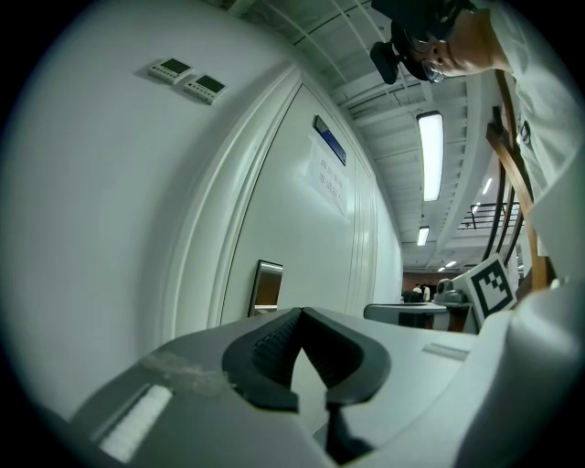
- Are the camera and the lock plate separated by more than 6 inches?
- yes
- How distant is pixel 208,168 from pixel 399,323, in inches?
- about 14.6 inches
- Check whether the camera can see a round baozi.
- no
